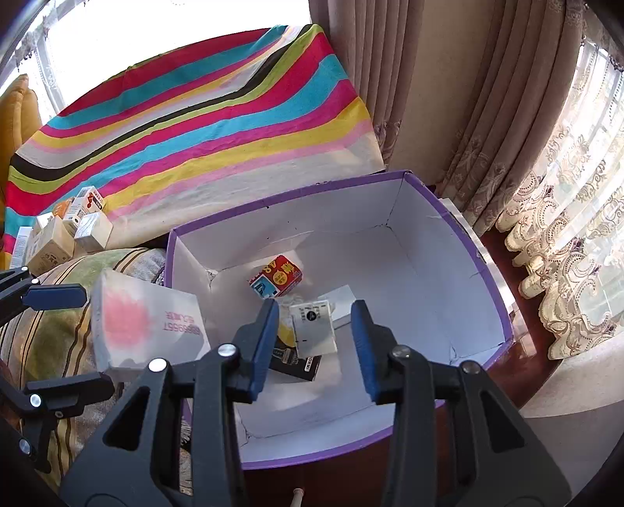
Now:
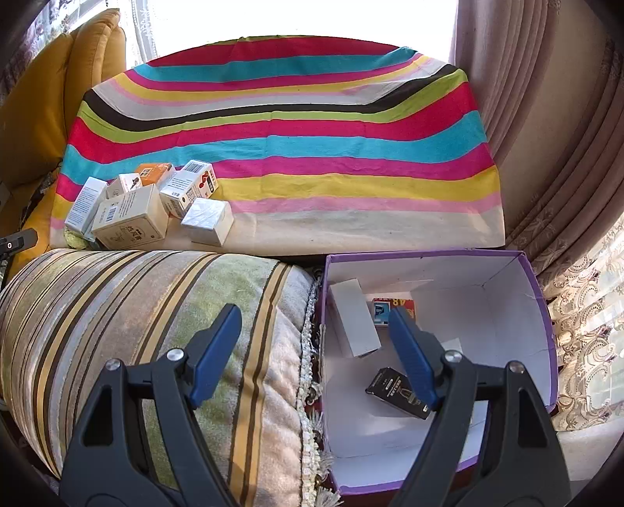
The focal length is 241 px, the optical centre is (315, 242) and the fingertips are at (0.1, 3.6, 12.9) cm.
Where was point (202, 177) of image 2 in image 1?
[88, 198]
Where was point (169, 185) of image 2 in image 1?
[68, 212]
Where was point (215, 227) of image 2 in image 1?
[92, 233]
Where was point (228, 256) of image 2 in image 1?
[101, 252]
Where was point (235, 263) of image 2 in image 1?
[100, 255]
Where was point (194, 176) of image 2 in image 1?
[82, 199]
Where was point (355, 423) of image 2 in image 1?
[263, 399]
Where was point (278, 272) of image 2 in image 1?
[133, 255]
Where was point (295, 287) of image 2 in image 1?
[144, 263]
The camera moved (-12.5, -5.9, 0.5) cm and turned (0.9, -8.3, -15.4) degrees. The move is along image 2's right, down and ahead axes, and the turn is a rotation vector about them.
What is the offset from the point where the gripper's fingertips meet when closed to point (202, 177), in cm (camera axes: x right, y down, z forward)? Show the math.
Same point in image 1: (88, 198)
Lens distortion: too large to triangulate
Depth by eye ≈ 26.4 cm
Right of the camera ≈ -13.8 cm
Down from the camera ≈ -8.0 cm
From the fingertips = (right, down, depth) − fingertips = (-13.8, -8.0, 26.4) − (0.1, 3.6, 12.9) = (-13.9, -11.6, 13.5) cm
Is that point where the fingertips would close? no
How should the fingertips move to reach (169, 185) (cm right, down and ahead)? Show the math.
Same point in image 1: (68, 212)
Lens distortion: too large to triangulate
Depth by eye ≈ 24.8 cm
Right of the camera ≈ -17.7 cm
Down from the camera ≈ -7.0 cm
From the fingertips = (right, down, depth) − fingertips = (-17.7, -7.0, 24.8) − (0.1, 3.6, 12.9) = (-17.8, -10.6, 11.9) cm
Is that point where the fingertips would close? no
